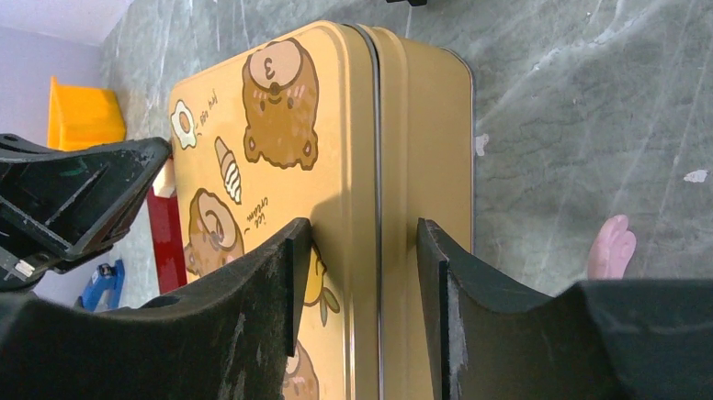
<question>From the camera's viewpoint, would 'go left of the gold bear-printed tin lid located at (271, 113)' be a good hint for finding the pink paw stick located at (612, 249)?</question>
<answer>no</answer>
<question>Suppose the pink paw stick located at (612, 249) gets flicked horizontally so it crosses the whole picture before leaving. Does it go right or left?</question>
<answer>left</answer>
